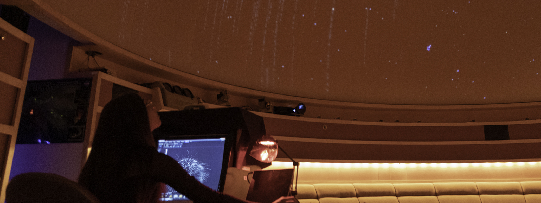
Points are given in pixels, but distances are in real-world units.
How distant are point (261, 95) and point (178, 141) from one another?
2646 millimetres

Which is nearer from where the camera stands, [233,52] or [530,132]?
[233,52]

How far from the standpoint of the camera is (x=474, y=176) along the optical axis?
15.0ft

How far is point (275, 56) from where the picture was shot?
398 centimetres

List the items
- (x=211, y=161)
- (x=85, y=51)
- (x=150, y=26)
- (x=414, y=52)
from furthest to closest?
(x=414, y=52) > (x=150, y=26) > (x=85, y=51) > (x=211, y=161)

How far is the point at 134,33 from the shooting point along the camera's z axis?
2.85 m

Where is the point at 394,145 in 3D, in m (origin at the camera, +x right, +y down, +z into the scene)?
(1.73, 0.62, 4.50)

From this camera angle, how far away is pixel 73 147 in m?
2.21

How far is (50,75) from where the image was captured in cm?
237

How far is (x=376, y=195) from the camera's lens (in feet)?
13.6

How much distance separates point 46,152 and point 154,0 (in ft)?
5.17

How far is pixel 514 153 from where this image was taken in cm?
450

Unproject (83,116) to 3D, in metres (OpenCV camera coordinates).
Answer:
(-1.30, 0.11, 2.24)

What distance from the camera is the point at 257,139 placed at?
1285 mm

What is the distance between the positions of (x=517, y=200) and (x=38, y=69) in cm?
556

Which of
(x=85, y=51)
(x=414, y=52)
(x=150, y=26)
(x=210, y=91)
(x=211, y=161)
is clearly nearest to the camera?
(x=211, y=161)

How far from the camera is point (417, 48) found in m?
4.34

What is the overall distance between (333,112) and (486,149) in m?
2.23

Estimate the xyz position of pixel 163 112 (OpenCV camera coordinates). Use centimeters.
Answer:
(-45, 5, 135)

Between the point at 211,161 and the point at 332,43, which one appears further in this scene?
the point at 332,43

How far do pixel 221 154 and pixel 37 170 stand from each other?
184 cm

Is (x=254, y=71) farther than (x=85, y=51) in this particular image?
Yes

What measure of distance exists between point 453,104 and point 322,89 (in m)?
2.04
